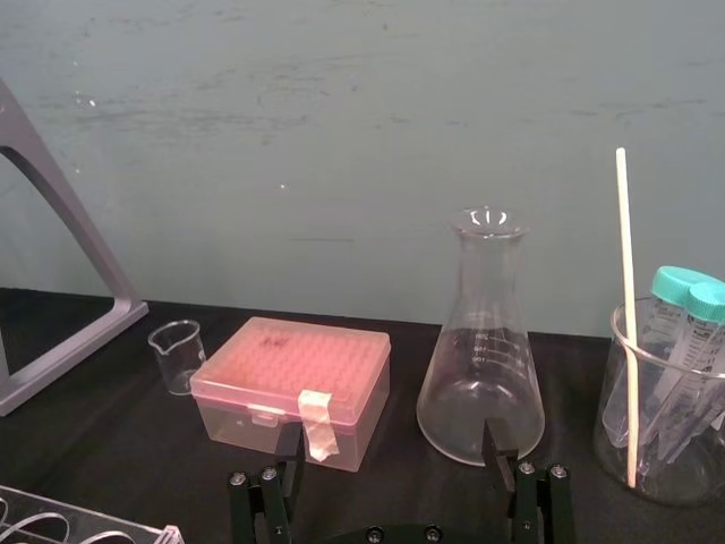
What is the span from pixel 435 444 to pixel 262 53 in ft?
1.820

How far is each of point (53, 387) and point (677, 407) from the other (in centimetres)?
45.3

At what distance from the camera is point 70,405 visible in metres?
0.355

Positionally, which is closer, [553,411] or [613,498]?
[613,498]

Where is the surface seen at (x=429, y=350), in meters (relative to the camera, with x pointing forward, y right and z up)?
(0.382, 0.054, -0.061)

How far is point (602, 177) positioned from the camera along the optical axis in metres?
0.564

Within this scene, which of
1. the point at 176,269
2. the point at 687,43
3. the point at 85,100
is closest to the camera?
the point at 687,43

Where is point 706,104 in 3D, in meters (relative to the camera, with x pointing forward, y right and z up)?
(0.501, 0.385, 0.198)

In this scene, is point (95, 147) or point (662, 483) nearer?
point (662, 483)

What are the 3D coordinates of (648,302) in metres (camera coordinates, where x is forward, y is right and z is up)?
(0.255, 0.162, -0.013)

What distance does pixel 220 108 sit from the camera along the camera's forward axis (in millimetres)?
656

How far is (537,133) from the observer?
22.08 inches

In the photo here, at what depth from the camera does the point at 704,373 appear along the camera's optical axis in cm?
20.8

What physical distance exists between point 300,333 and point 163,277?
24.04 inches

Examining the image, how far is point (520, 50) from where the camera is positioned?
0.525 meters

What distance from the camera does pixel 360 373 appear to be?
28.9 centimetres

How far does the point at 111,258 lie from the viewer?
1.435 ft

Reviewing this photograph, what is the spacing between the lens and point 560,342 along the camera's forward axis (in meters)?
0.379

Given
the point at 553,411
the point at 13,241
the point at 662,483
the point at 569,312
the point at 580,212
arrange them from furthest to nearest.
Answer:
the point at 13,241 > the point at 569,312 > the point at 580,212 > the point at 553,411 > the point at 662,483

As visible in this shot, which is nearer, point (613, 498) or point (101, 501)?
point (613, 498)

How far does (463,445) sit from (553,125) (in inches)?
17.31

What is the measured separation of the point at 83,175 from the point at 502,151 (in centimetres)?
70.3

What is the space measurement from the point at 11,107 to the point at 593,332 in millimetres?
722
